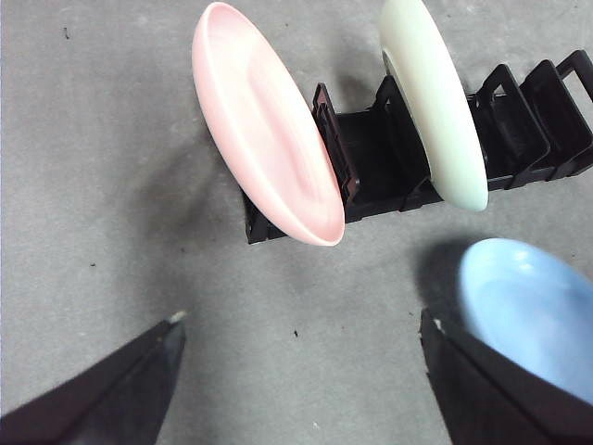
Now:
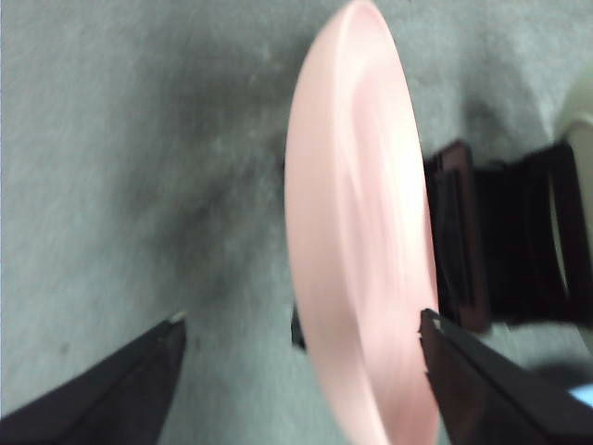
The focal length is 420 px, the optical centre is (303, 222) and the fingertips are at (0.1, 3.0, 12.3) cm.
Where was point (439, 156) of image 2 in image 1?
[315, 103]
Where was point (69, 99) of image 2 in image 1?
[72, 118]
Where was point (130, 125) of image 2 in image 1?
[113, 127]
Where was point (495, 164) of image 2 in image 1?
[365, 109]
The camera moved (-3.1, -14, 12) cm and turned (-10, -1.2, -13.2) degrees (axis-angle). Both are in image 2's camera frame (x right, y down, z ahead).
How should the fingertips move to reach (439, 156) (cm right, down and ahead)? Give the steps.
In image 1: (315, 103)
Lens distortion: small
Without the rotation = (315, 103) rotated by (10, 1.2, 13.2) degrees = (362, 27)
Disparity in y = 27 - 156 = -129 px
Pixels from centre = 27 - 222 = -195 px
Depth = (focal length * move down - pixels from centre * move ahead) / disparity = (420 * (-14) - (-195) * 12) / (-129) = (-5880 - (-2340)) / (-129) = -3540 / (-129) = 27.4 cm
Right of the camera = (x - centre x) * depth / focal length = (439 - 303) * 27.4 / 420 = 8.9 cm
Down from the camera = (y - centre y) * depth / focal length = (156 - 222) * 27.4 / 420 = -4.3 cm
Offset = (right, down, depth) - fingertips = (8.9, -4.3, 27.4) - (0.1, 3.0, 12.3) = (8.8, -7.3, 15.1) cm
Between the fingers? no
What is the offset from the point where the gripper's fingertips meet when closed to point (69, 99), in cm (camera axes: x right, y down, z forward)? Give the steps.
In image 1: (72, 118)
Lens distortion: small
Without the rotation = (72, 118) rotated by (10, 1.2, 13.2) degrees = (107, -16)
Disparity in y = -16 - 99 = -115 px
Pixels from centre = -16 - 222 = -238 px
Depth = (focal length * move down - pixels from centre * move ahead) / disparity = (420 * (-14) - (-238) * 12) / (-115) = (-5880 - (-2856)) / (-115) = -3024 / (-115) = 26.3 cm
Right of the camera ≈ -14.5 cm
Down from the camera ≈ -7.7 cm
Offset = (right, down, depth) - fingertips = (-14.5, -7.7, 26.3) - (0.1, 3.0, 12.3) = (-14.6, -10.7, 14.0) cm
Between the fingers? no
